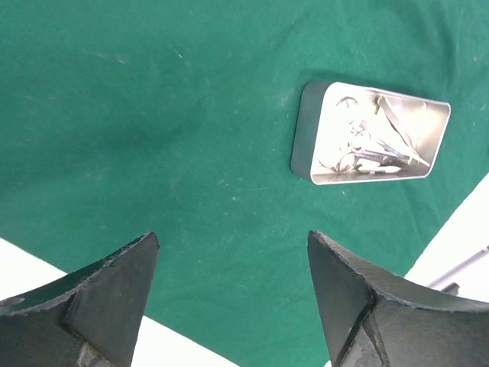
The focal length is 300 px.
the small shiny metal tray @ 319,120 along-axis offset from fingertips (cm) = 12.3
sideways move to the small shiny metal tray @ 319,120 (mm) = right 67
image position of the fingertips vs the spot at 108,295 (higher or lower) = higher
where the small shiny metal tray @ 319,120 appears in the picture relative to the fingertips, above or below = above
